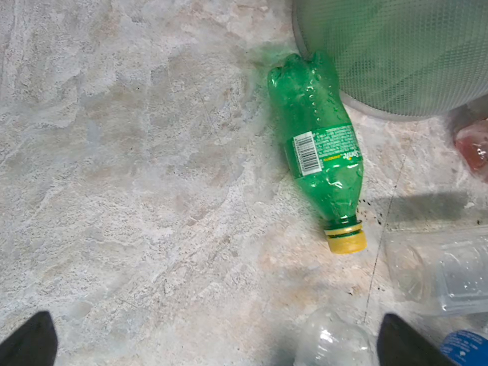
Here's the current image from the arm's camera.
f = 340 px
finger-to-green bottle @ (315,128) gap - 20.9 cm
